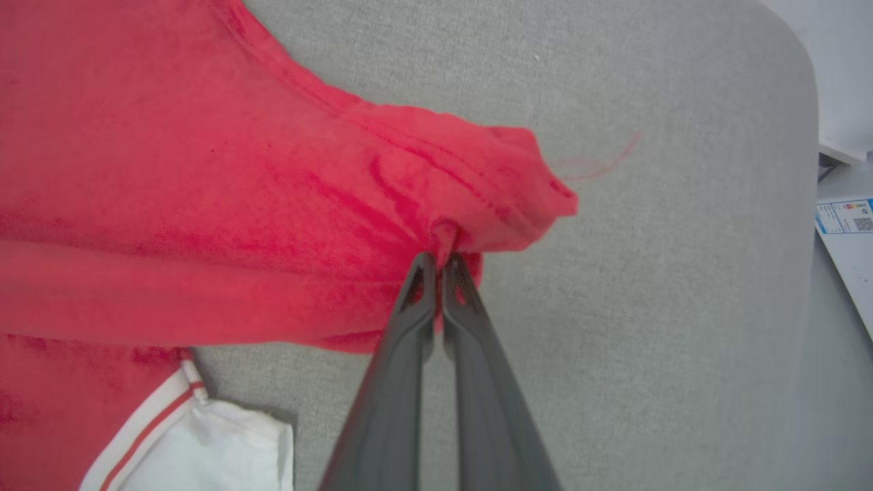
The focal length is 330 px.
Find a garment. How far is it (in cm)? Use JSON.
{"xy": [228, 198], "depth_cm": 16.8}
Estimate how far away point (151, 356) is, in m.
0.16
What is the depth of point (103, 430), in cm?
15.1
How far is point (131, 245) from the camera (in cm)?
16.2
